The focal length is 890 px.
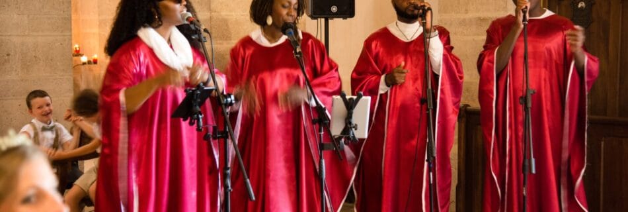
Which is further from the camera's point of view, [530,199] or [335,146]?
[530,199]

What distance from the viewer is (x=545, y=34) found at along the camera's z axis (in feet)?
17.1

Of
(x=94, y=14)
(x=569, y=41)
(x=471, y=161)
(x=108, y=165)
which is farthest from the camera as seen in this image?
(x=94, y=14)

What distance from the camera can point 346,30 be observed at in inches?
279

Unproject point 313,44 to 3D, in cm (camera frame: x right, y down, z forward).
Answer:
(-1, -36, 521)

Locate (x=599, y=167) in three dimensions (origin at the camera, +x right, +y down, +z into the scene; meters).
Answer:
(1.85, 0.40, 5.77)

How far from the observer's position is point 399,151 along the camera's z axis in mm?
5453

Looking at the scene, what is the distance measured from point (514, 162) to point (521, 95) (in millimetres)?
404

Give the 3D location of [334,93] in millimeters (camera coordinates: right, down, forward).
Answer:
(118, -76, 5227)

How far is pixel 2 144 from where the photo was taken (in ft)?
6.17

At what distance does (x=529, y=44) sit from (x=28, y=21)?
11.1 ft

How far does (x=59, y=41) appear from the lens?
6285 millimetres

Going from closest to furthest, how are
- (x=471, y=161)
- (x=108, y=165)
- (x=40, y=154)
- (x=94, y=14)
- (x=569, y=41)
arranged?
(x=40, y=154) < (x=108, y=165) < (x=569, y=41) < (x=471, y=161) < (x=94, y=14)

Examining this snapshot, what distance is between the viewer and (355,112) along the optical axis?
15.2 feet

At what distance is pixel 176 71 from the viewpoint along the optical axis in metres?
3.86

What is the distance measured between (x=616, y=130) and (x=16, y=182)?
4617mm

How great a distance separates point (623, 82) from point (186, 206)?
10.4 ft

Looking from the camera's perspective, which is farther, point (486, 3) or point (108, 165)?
point (486, 3)

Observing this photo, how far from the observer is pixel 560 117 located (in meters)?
5.28

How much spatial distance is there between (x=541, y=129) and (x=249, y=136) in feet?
5.65

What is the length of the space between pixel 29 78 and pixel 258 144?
1976mm

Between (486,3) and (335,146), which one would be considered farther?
(486,3)

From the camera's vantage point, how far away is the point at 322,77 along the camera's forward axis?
5.16m
